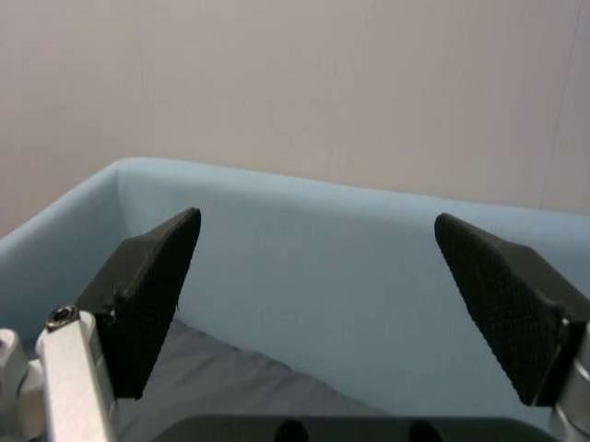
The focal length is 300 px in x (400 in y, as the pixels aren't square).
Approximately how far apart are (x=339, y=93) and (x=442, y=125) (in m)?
0.240

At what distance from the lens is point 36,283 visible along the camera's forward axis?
0.790 metres

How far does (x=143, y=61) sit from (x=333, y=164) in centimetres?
67.0

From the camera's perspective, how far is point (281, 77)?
77.8 cm

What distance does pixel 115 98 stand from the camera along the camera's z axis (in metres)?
1.033

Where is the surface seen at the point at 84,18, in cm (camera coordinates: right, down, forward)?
(-72.4, -53.0, 102.2)

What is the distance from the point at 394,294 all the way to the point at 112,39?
1062mm

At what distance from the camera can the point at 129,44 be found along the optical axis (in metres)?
0.958

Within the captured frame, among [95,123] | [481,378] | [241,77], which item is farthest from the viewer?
[95,123]

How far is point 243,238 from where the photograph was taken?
815 millimetres

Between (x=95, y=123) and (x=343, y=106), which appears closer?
(x=343, y=106)

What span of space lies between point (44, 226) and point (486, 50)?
1.112 meters

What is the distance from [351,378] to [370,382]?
0.047 metres

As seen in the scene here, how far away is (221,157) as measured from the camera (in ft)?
2.945

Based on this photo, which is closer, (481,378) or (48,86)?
(481,378)

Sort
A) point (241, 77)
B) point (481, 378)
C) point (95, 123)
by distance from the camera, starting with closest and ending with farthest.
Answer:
point (481, 378)
point (241, 77)
point (95, 123)

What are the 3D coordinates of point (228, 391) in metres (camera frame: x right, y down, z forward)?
(-0.166, 0.324, 0.760)

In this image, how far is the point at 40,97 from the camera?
1.205 metres

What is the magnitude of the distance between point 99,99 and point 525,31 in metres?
1.256

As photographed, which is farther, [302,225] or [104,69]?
[104,69]

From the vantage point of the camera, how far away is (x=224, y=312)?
2.963 feet

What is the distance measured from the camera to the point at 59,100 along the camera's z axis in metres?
1.162

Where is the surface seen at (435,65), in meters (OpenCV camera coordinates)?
(0.305, -0.253, 0.637)
